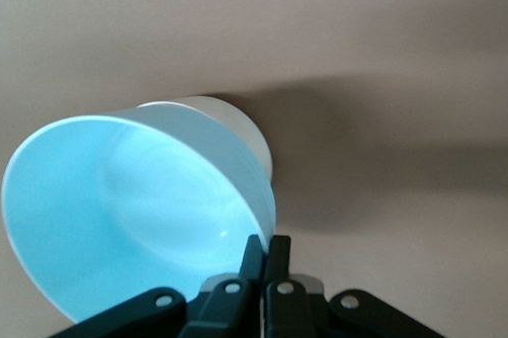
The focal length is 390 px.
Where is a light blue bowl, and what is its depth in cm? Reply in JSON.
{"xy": [129, 201], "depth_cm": 19.7}
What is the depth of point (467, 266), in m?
0.273
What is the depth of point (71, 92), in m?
0.331
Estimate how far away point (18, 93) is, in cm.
35.1
